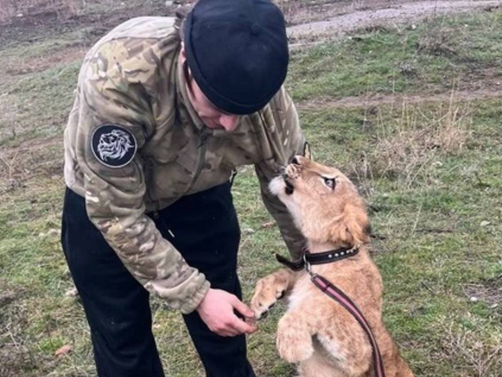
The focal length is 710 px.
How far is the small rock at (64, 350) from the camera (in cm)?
407.8
